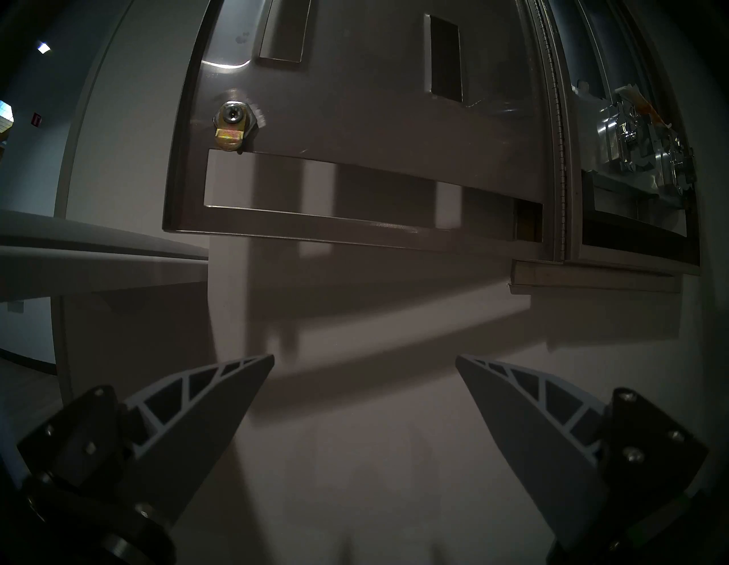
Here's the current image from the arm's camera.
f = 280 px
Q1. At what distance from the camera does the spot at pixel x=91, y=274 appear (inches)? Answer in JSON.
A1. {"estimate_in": 4.0}

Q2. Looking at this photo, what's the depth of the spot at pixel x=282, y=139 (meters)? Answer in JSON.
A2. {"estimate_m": 0.165}

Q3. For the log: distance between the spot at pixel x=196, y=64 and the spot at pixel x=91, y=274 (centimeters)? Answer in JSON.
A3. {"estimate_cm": 14.1}

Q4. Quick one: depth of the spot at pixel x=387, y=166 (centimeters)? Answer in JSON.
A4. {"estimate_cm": 18.7}

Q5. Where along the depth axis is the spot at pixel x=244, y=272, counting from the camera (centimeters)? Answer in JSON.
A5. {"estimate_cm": 23.2}

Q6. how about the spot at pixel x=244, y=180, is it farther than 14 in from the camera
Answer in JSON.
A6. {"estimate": false}

